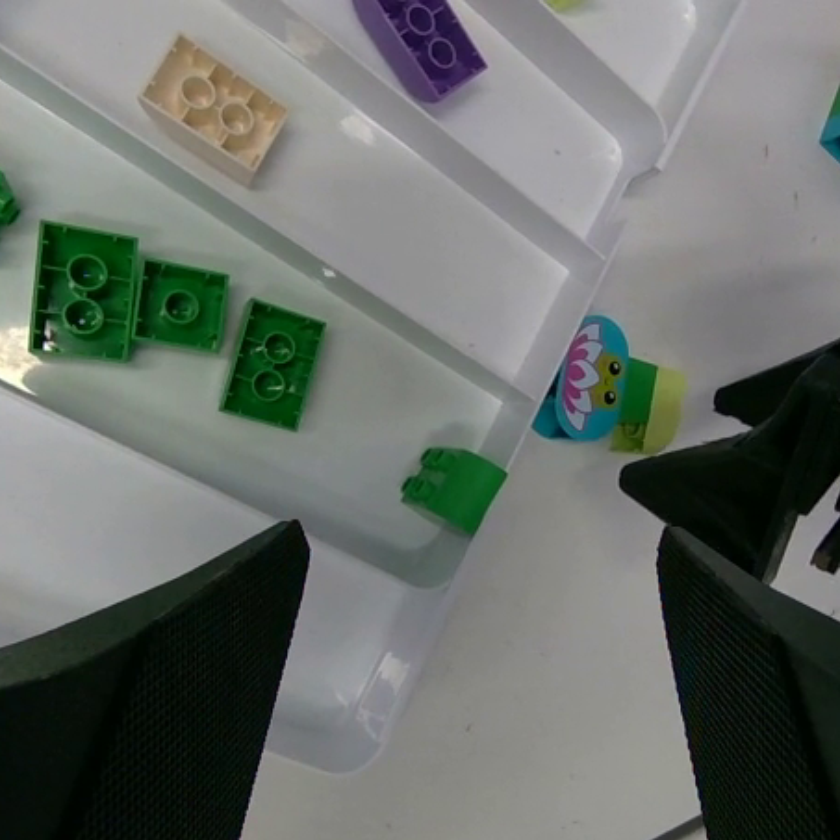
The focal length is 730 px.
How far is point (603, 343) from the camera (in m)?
0.36
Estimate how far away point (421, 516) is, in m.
0.35
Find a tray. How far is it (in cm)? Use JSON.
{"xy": [445, 232], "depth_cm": 35.1}
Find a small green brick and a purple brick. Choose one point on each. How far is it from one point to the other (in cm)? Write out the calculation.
Small green brick: at (273, 369), depth ~ 30.2 cm
Purple brick: at (421, 38), depth ~ 32.0 cm
Offset in the image plane ~ 16.1 cm
Depth offset = 32.0 - 30.2 = 1.8 cm
Total distance = sqrt(offset in the image plane**2 + depth offset**2) = sqrt(16.1**2 + 1.8**2) = 16.2 cm
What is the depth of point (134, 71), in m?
0.29
